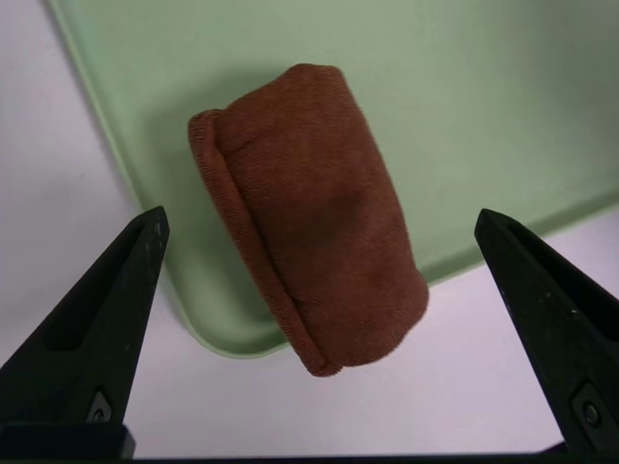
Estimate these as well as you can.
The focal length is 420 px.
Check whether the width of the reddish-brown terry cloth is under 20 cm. yes
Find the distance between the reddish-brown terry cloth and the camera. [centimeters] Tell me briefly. Roughly 15.9 cm from the viewpoint.
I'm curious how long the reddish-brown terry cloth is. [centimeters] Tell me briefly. 12.1 cm end to end.
